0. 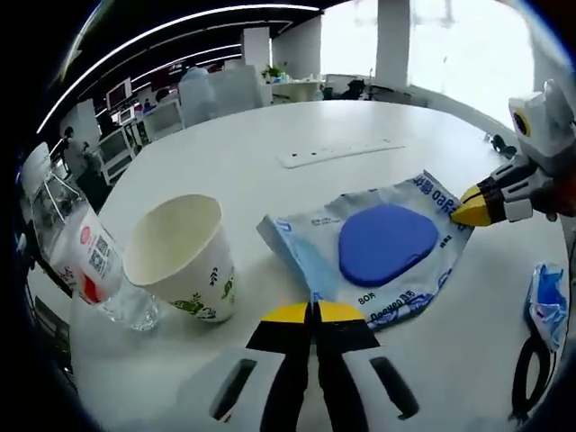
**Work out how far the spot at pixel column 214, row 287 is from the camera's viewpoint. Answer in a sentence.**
It's about 0.100 meters away.

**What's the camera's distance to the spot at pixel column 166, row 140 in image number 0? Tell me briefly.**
Looks like 0.525 meters.

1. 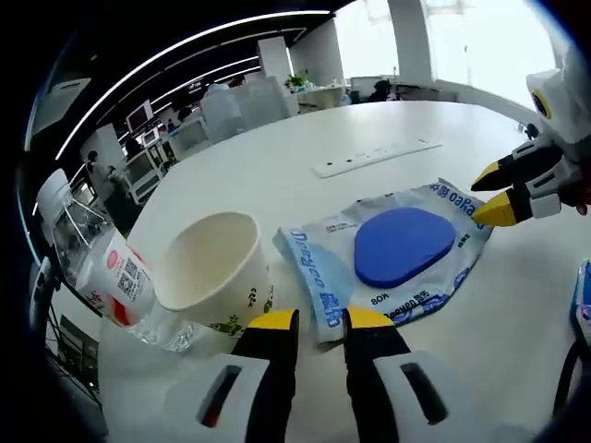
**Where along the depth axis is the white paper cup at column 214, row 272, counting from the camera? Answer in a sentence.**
The depth is 0.125 meters.

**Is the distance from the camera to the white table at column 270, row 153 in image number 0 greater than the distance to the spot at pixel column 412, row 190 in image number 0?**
Yes.

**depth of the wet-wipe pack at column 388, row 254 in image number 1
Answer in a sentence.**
The depth is 0.157 meters.

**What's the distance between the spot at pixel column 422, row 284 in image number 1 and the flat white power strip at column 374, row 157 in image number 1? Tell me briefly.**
About 0.252 meters, straight-line.

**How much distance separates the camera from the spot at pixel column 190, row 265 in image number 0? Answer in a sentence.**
The depth is 0.078 meters.

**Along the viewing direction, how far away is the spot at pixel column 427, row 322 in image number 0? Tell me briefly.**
Somewhere near 0.119 meters.

